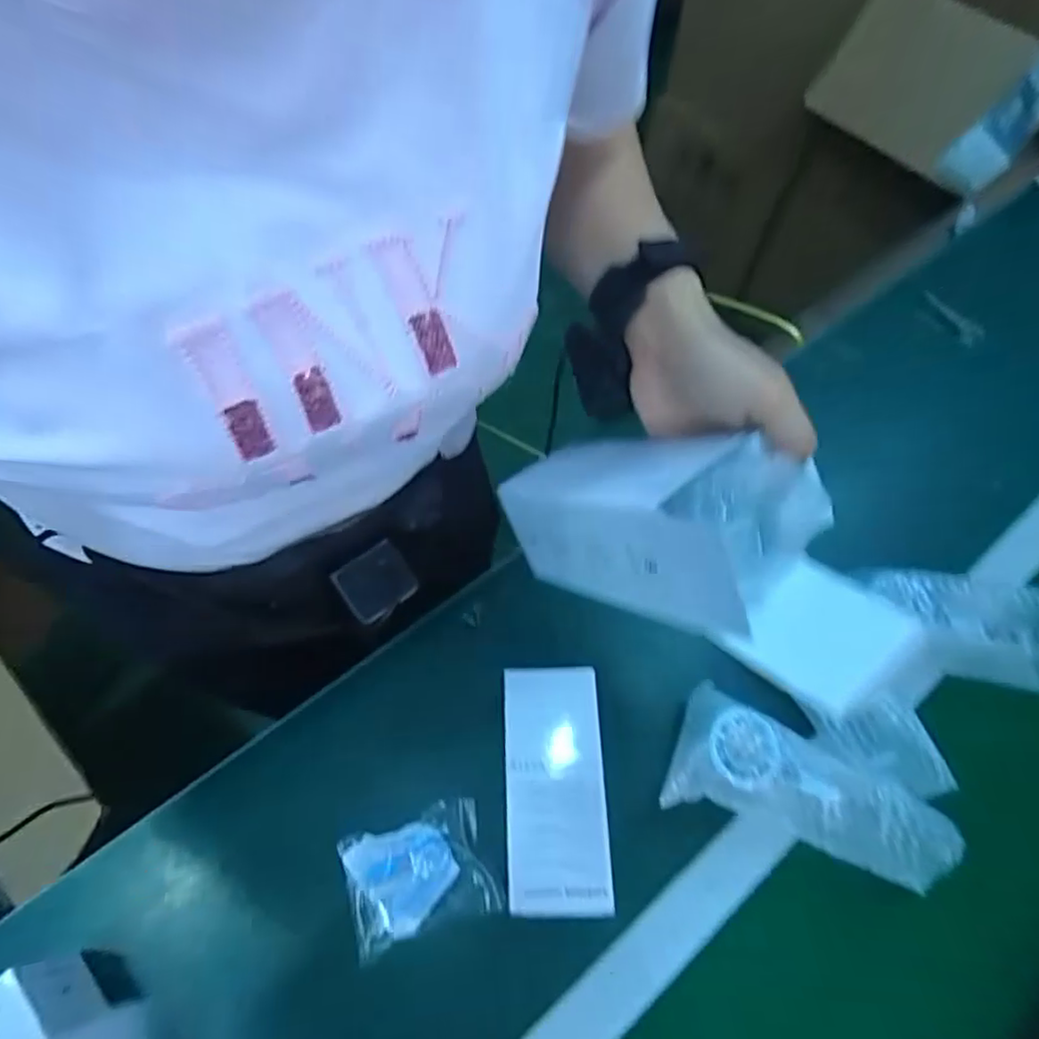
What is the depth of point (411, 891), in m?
0.457
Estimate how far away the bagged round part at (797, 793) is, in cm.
47.8
